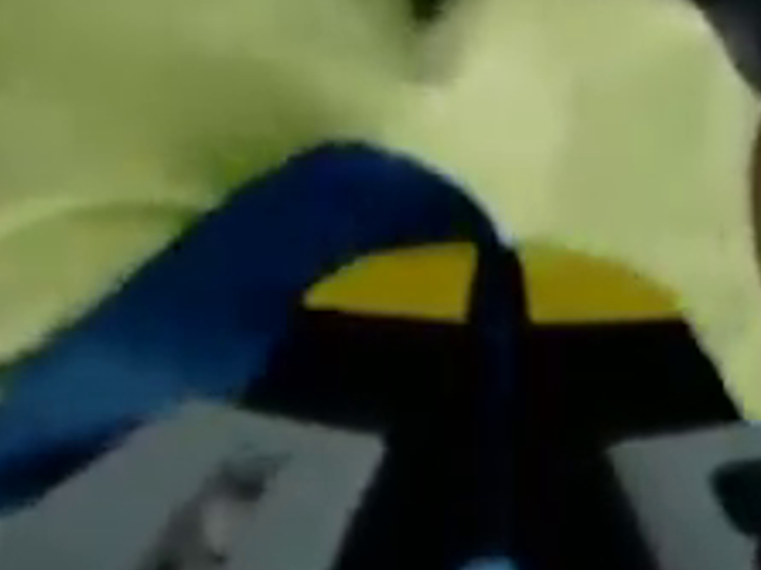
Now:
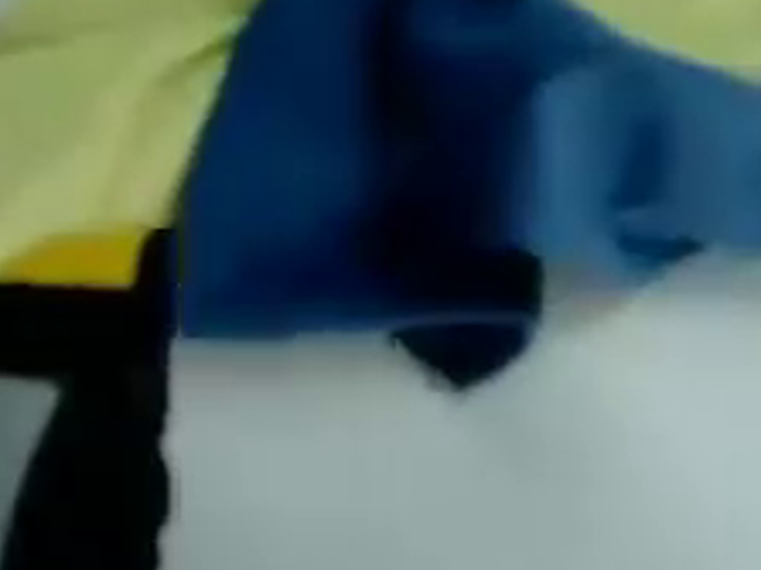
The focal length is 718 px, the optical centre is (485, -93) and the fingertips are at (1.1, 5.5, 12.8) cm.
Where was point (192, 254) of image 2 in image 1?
out of view
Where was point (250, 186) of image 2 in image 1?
[70, 431]
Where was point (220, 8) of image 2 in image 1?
[180, 165]
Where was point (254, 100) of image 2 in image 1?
[142, 327]
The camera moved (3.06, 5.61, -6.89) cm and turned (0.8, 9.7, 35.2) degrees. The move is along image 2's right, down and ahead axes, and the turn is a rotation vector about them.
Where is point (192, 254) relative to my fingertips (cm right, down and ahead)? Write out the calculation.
Match in image 1: out of view, so can't triangulate
Depth ≈ 13.3 cm
Right of the camera ≈ -6.3 cm
Down from the camera ≈ 7.5 cm
From the fingertips = (right, down, depth) − fingertips = (-6.3, 7.5, 13.3) − (1.1, 5.5, 12.8) = (-7.4, 2.0, 0.5) cm
If I closed now, would that point be between the fingertips? no
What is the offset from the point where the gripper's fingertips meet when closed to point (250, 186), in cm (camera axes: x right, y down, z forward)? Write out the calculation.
Match in image 1: (70, 431)
Lens distortion: too large to triangulate
Depth ≈ 14.3 cm
Right of the camera ≈ -5.2 cm
Down from the camera ≈ 6.1 cm
From the fingertips = (right, down, depth) − fingertips = (-5.2, 6.1, 14.3) − (1.1, 5.5, 12.8) = (-6.3, 0.6, 1.5) cm
If I closed now, would that point be between the fingertips? no
